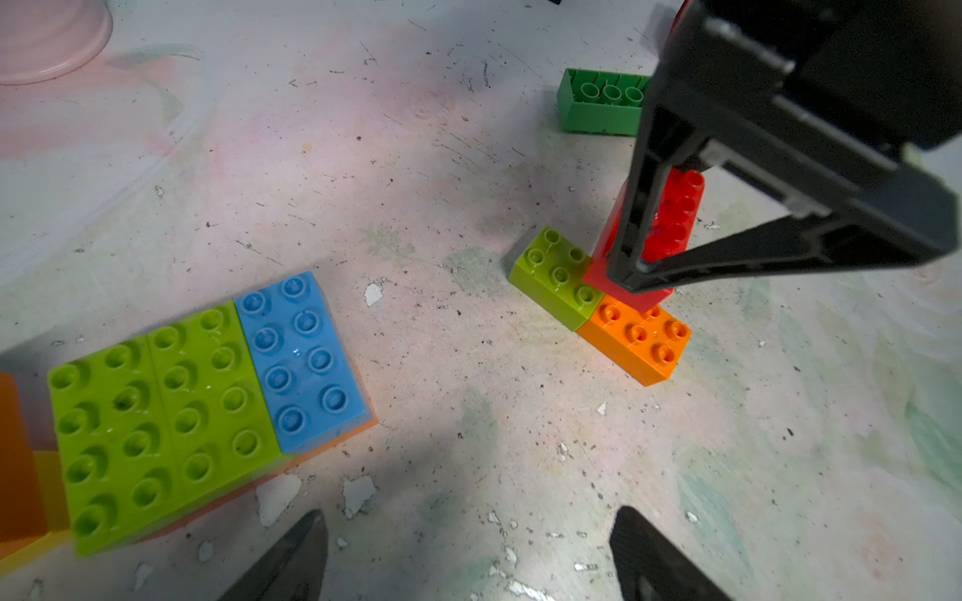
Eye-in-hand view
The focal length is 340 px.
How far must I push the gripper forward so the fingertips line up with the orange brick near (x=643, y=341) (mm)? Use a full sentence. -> In the gripper's forward direction, the gap from the tips to the orange brick near (x=643, y=341) measures 84 millimetres.
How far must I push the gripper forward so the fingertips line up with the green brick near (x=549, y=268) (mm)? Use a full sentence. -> In the gripper's forward direction, the gap from the tips to the green brick near (x=549, y=268) measures 109 millimetres.
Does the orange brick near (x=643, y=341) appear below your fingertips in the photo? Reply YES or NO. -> NO.
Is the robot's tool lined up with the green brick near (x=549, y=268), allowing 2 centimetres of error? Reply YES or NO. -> NO.
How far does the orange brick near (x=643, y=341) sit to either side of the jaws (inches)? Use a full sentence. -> To be in line with the orange brick near (x=643, y=341), the fingertips should slide 3 inches to the right.
